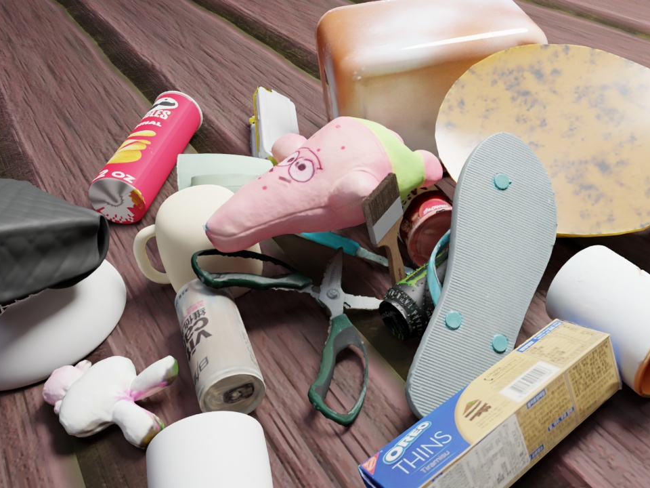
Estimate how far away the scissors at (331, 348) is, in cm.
55.5
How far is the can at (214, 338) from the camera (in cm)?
54.5
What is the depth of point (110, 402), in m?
0.501
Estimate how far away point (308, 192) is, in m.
0.545
